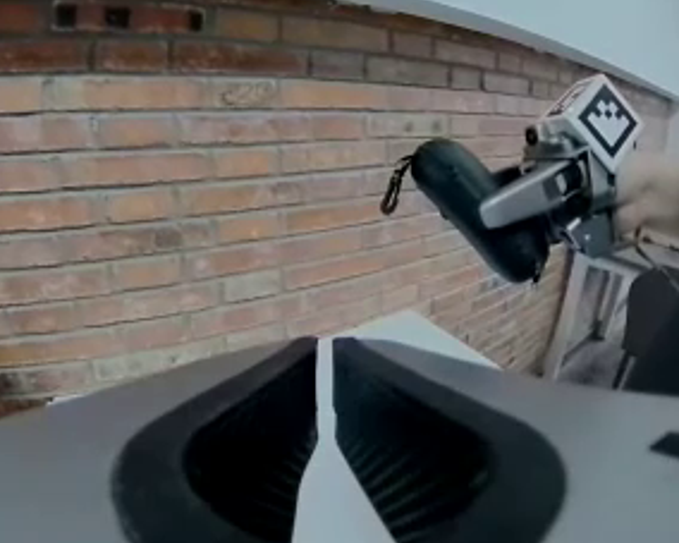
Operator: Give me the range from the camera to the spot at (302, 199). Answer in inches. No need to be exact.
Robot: 26 in.
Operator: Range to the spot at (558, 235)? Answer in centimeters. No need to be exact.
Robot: 34 cm.
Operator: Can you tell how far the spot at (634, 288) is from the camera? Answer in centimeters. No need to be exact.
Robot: 118 cm.
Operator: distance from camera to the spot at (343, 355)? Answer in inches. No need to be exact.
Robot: 4 in.
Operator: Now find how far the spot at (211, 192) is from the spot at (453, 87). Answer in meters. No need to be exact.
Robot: 0.60 m.
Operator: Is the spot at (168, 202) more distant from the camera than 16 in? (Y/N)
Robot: Y.
